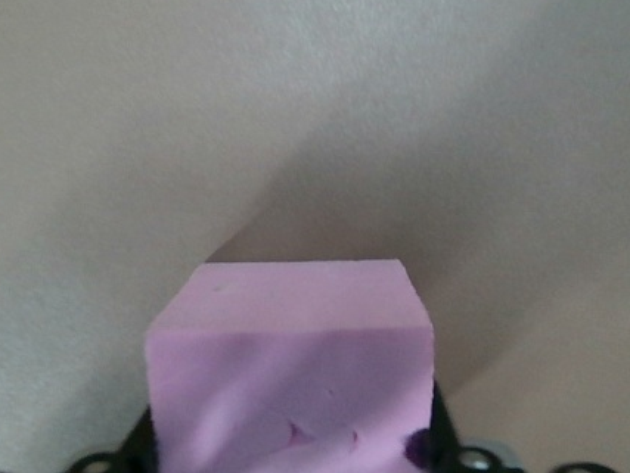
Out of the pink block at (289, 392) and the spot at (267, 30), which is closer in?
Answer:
the pink block at (289, 392)
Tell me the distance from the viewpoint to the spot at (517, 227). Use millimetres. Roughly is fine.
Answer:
171 mm
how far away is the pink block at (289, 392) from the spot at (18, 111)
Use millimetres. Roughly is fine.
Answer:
115 mm
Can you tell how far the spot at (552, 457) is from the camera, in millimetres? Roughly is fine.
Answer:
188 mm
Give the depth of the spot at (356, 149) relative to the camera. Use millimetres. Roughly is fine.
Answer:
167 mm
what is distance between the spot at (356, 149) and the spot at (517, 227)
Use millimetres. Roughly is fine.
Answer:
55 mm
